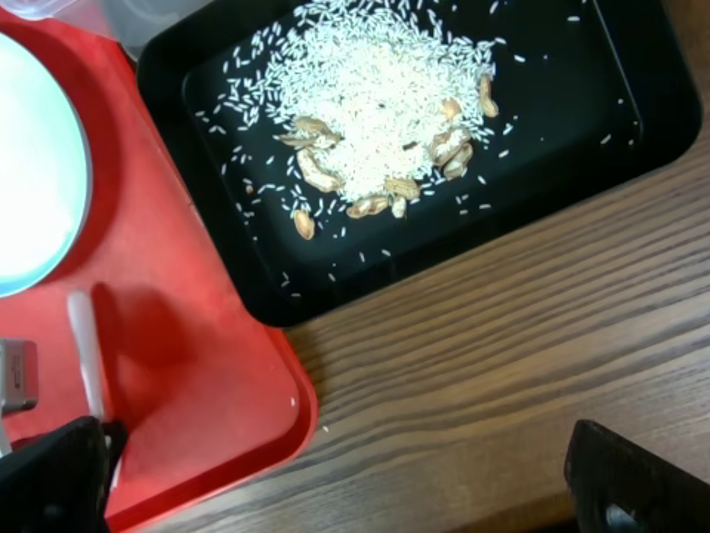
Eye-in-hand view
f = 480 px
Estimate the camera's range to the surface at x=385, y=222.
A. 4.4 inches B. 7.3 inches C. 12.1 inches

C

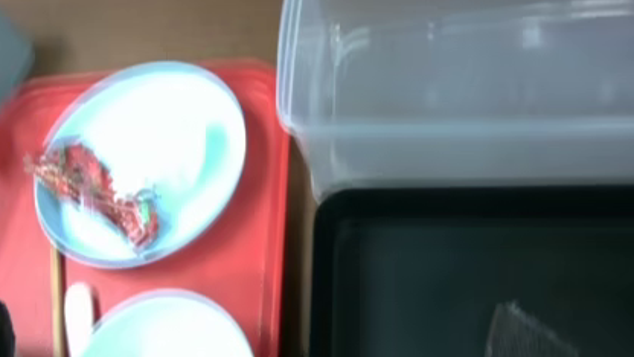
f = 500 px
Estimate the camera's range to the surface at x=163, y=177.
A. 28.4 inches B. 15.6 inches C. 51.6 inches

B

